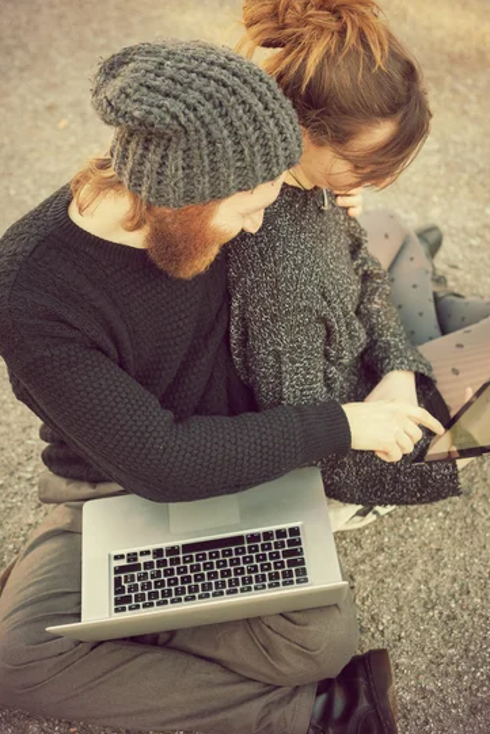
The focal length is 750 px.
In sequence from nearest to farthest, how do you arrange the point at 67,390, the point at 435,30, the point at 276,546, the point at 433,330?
the point at 67,390 → the point at 276,546 → the point at 433,330 → the point at 435,30

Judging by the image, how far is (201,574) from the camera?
1.42 m

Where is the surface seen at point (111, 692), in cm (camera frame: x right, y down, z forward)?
(-26, 65, 149)

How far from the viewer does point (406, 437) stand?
141cm

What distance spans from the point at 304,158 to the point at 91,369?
1.80 feet

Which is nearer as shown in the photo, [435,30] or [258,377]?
[258,377]

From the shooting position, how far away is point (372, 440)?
1405mm

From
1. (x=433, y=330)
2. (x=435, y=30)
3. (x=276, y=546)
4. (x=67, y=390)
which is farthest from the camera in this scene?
(x=435, y=30)

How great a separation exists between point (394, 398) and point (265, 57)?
710mm

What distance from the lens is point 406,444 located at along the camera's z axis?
1.41 meters

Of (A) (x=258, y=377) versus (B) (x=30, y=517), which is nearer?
(A) (x=258, y=377)

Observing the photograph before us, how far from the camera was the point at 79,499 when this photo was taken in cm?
160

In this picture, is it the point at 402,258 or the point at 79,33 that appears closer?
the point at 402,258

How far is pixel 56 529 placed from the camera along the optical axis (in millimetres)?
1596

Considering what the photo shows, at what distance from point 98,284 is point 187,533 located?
53 centimetres

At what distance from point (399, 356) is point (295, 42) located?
2.19 ft

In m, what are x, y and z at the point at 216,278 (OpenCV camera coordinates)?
(-0.05, -0.17, 1.42)

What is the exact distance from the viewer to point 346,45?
126 cm

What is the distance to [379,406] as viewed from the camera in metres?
1.45

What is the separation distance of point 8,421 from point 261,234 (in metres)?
1.07

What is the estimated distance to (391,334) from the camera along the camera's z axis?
5.36 feet

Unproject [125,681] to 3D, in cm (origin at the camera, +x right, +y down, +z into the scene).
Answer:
(-24, 62, 149)

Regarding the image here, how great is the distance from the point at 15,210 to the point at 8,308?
4.97 feet
